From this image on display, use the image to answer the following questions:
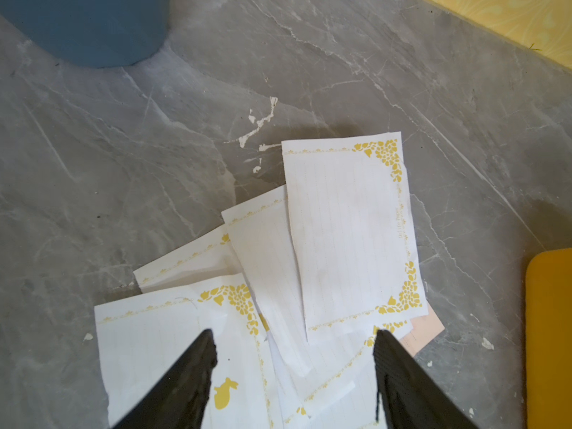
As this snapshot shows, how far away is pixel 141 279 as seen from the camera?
0.554ft

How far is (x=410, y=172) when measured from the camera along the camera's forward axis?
24.8cm

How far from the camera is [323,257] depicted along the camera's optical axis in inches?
7.47

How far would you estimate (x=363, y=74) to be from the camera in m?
0.26

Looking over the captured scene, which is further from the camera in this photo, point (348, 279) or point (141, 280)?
point (348, 279)

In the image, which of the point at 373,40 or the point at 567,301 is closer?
the point at 567,301

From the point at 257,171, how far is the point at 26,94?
6.76 inches

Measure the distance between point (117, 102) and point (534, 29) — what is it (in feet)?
1.94

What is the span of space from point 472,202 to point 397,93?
0.14m

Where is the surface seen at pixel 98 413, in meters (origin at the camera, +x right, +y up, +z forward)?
(-0.114, -0.113, 0.151)

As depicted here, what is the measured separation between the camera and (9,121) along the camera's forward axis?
168 millimetres

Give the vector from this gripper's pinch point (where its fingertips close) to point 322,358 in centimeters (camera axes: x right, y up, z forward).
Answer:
(2.4, -4.9, 7.9)

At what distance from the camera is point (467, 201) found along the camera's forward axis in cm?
26.0

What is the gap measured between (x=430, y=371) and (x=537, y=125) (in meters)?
0.35

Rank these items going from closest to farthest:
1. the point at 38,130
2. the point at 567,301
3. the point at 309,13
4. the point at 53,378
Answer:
the point at 53,378 → the point at 38,130 → the point at 567,301 → the point at 309,13

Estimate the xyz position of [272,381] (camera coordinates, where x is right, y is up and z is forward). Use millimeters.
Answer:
(-9, -108, 169)

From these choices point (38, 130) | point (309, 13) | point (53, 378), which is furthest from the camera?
point (309, 13)

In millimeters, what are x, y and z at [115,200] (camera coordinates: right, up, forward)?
(-123, 10, 175)

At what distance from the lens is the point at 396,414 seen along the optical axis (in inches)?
3.16

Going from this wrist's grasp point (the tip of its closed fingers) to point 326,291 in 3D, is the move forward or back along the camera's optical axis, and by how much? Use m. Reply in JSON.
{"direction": "forward", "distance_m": 0.089}

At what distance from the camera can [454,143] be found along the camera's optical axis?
273mm

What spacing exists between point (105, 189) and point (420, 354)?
283mm

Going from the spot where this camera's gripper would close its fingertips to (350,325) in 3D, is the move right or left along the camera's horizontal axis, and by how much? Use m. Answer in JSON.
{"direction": "right", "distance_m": 0.047}

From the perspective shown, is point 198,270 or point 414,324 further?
point 414,324

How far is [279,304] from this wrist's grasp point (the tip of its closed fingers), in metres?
0.08

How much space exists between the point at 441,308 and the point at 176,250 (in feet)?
0.78

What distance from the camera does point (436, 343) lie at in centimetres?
21.6
